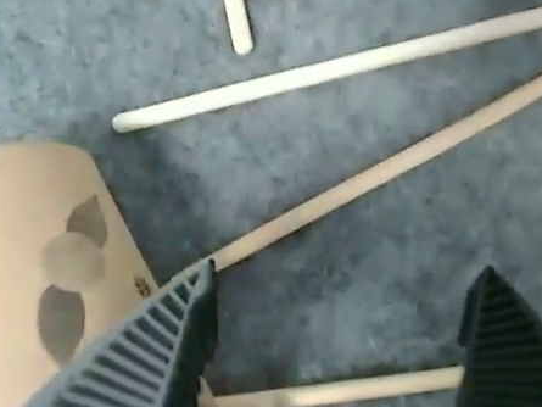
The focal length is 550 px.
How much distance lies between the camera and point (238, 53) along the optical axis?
0.550 ft

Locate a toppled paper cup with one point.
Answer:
[0,263]

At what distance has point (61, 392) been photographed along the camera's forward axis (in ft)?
0.29

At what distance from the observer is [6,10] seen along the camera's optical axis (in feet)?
0.55

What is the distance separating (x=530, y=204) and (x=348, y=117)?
0.06m

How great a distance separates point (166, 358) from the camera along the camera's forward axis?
98 mm

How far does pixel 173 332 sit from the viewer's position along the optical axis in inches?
4.11

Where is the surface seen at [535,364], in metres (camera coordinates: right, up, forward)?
(0.046, -0.028, 0.095)

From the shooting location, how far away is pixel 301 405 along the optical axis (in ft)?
0.55

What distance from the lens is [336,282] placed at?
167 millimetres

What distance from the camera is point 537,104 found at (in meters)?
0.17

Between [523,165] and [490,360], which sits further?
[523,165]

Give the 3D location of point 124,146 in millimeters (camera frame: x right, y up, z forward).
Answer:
(-45, 17, 168)

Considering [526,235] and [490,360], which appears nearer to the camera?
[490,360]

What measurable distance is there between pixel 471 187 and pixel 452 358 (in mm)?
52

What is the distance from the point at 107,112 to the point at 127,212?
3.1cm

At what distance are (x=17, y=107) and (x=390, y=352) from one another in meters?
0.14

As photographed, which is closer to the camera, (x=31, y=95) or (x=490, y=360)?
(x=490, y=360)
